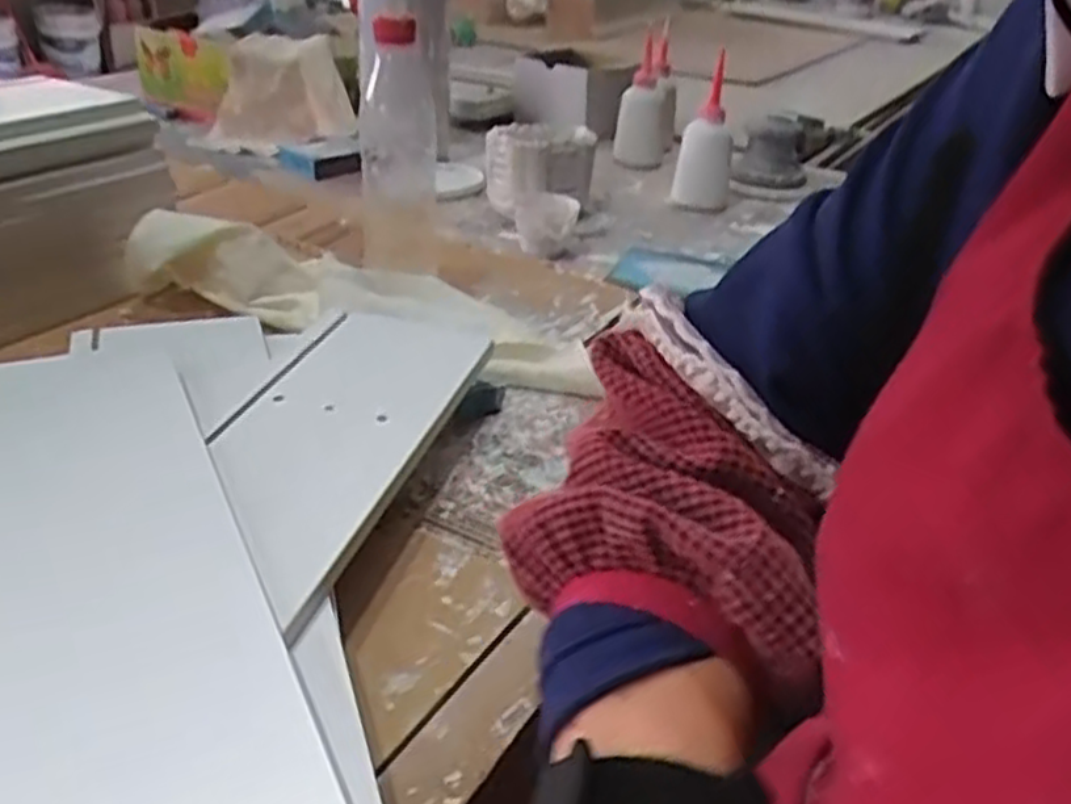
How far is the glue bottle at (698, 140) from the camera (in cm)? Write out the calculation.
Edge pixels: (723, 48), (695, 210)
True size ≈ 18.8 cm
Apparent size = √((723 − 695)² + (210 − 48)²) = 164 px
Focal length ≈ 940 px
Depth = focal length × true size ÷ apparent size = 940 × 18.8 ÷ 164 = 107.8 cm
